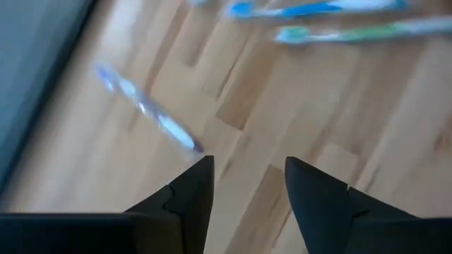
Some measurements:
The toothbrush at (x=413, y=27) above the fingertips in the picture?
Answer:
Yes.
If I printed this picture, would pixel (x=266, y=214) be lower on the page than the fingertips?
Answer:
Yes.
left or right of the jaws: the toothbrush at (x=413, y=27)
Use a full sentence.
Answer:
To center on the toothbrush at (x=413, y=27), the arm must translate right.
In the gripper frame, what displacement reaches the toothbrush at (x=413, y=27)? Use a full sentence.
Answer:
The hand-frame displacement from the fingertips to the toothbrush at (x=413, y=27) is 17.6 cm to the right, 7.4 cm up and 15.2 cm forward.
